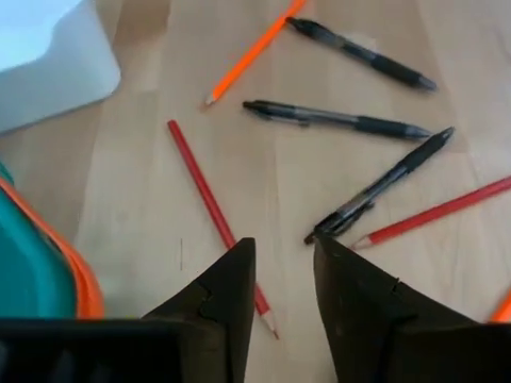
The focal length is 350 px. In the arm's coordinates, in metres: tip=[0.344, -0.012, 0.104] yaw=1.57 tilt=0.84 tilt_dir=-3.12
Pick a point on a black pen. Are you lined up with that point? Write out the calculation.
Black pen: pixel (383, 186)
Spot straight below the gripper: (275, 313)
Offset right in the picture: about 0.077 m
Offset up in the picture: about 0.082 m
Picture right, in the arm's axes = (cos(yaw), sin(yaw)) = (cos(1.57), sin(1.57)) = (0.001, 1.000)
Picture up, in the arm's axes = (-sin(yaw), cos(yaw)) = (-1.000, 0.001)
Move = offset right * picture right + offset up * picture up = 0.077 * (0.001, 1.000) + 0.082 * (-1.000, 0.001) = (-0.082, 0.077) m
New position = tip + move = (0.344, -0.012) + (-0.082, 0.077) = (0.262, 0.065) m
Distance to move = sqrt((-0.082)^2 + 0.077^2) = 0.112 m
Lined up (within 0.02 m)? 0.112 >= 0.02, so no
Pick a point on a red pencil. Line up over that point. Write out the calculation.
Red pencil: pixel (217, 222)
Spot straight below the gripper: (275, 313)
Offset right in the picture: about -0.037 m
Offset up in the picture: about 0.058 m
Picture right, in the arm's axes = (cos(yaw), sin(yaw)) = (cos(1.57), sin(1.57)) = (0.001, 1.000)
Picture up, in the arm's axes = (-sin(yaw), cos(yaw)) = (-1.000, 0.001)
Move = offset right * picture right + offset up * picture up = -0.037 * (0.001, 1.000) + 0.058 * (-1.000, 0.001) = (-0.058, -0.037) m
New position = tip + move = (0.344, -0.012) + (-0.058, -0.037) = (0.286, -0.049) m
Distance to move = sqrt((-0.058)^2 + (-0.037)^2) = 0.069 m
Already lined up (within 0.02 m)? 0.069 >= 0.02, so no
